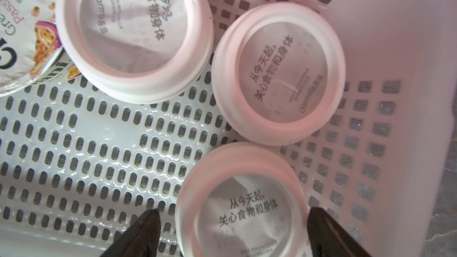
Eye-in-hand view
Q: Looking at the front of a transparency of this image, is the corner cup at (279, 72) on the right or left of the green-sided cup at (2, 15)?
(A) left
(B) right
A: (B) right
Q: To bring the corner cup at (279, 72) into the middle of the view after focusing on the green-sided cup at (2, 15), should I tell the operator to pan left or right?
(A) left
(B) right
A: (B) right
